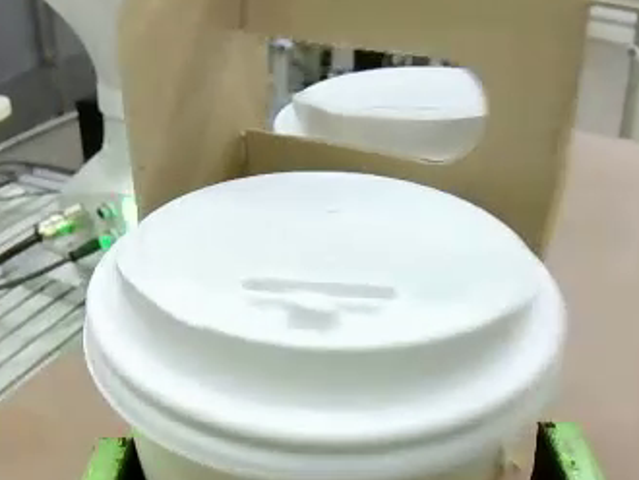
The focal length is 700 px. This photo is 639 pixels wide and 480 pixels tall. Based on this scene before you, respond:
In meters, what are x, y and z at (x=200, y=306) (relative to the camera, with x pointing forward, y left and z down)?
(0.105, 0.018, 0.010)

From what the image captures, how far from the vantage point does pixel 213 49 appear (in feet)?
0.568

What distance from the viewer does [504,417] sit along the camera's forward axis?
3.96 inches

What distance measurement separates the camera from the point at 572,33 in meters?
0.146

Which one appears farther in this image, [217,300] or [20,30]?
[20,30]

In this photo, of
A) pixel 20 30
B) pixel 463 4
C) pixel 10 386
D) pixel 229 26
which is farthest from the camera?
pixel 20 30

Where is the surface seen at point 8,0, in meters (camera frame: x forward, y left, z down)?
(3.360, 1.639, -1.287)

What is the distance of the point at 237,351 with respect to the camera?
99mm

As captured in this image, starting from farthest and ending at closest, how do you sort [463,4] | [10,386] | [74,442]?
[10,386], [74,442], [463,4]

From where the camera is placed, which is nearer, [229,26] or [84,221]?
[229,26]

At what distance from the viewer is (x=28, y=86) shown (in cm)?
361.2

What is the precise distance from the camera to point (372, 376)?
0.097 m

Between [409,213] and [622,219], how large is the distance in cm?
46.1

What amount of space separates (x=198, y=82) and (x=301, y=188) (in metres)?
0.048

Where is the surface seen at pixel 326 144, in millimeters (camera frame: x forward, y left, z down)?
(191, -2, -26)

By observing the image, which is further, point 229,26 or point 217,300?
point 229,26

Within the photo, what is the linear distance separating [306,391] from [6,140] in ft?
11.865

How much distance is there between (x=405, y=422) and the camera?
0.310ft

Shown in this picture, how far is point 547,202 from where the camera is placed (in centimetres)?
16.3

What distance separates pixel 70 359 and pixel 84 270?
340 mm

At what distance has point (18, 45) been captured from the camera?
3480 millimetres

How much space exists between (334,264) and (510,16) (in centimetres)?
7.6

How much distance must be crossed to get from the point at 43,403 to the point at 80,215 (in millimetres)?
395
